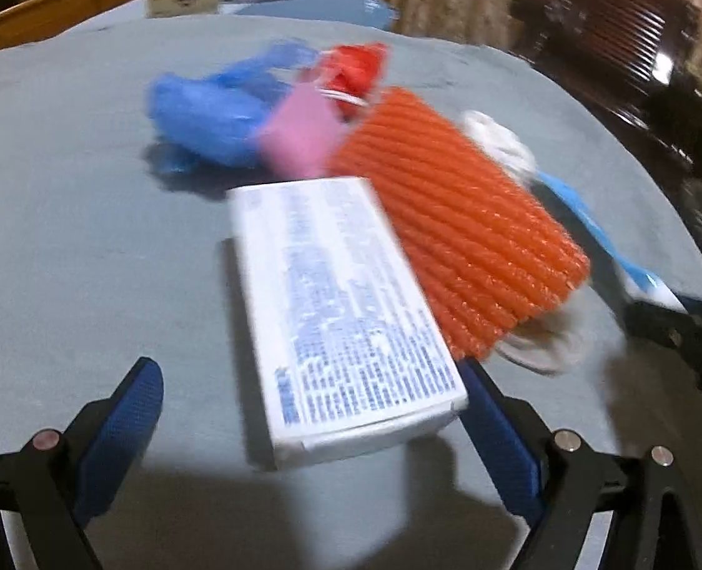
From the viewpoint of this photo, the spot at pixel (147, 171) is 0.19 m away.
The spot at pixel (333, 267) appears at a camera distance of 0.12 m.
The straight-line distance between the spot at pixel (333, 267) and the spot at pixel (135, 394) is 0.07 m.
